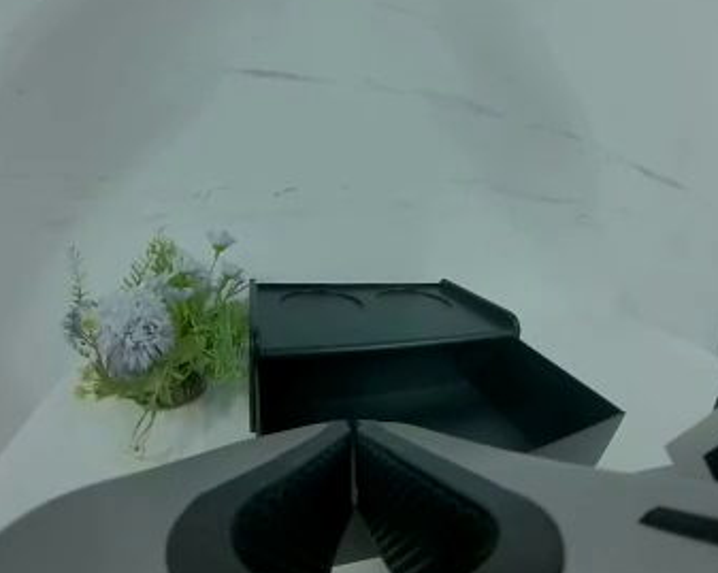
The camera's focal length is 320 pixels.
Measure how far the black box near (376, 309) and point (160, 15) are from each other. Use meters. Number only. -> 0.383
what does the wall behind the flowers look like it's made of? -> It looks like white marble or a marble-patterned panel with grey veins.
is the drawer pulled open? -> Yes, the drawer is pulled open.
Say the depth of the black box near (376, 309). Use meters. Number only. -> 0.305
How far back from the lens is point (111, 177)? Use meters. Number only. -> 0.278
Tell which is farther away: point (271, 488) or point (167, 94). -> point (167, 94)
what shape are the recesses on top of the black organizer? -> round, like circles
